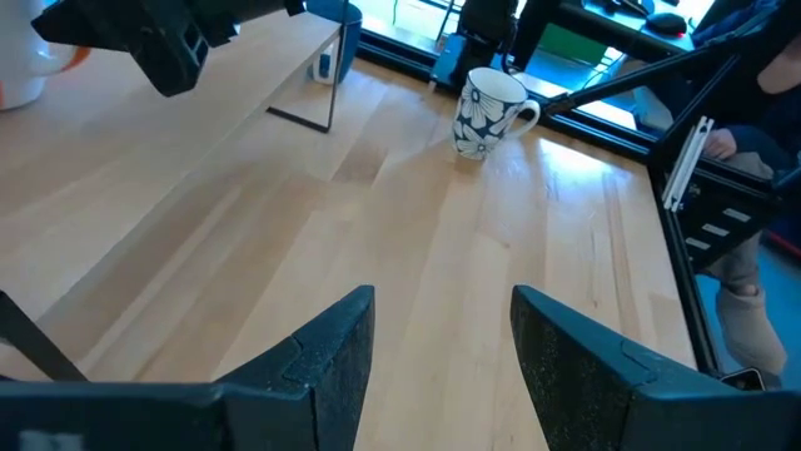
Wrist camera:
the orange mug horizontal side vs hand = left
wrist frame vert delta from the gripper's centerline to the orange mug (centimeters; positive means down) = -6.7
fingertips to the orange mug along approach axis (centimeters) = 17.6
